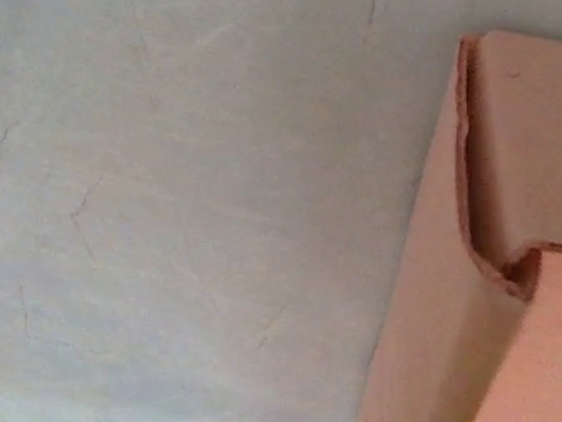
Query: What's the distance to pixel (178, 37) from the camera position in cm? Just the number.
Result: 9.5
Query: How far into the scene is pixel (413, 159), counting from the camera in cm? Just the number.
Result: 10.0
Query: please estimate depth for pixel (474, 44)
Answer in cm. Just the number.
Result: 8.3
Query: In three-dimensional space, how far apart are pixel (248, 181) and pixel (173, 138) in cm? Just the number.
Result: 1.4
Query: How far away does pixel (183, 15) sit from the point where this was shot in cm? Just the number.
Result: 9.2
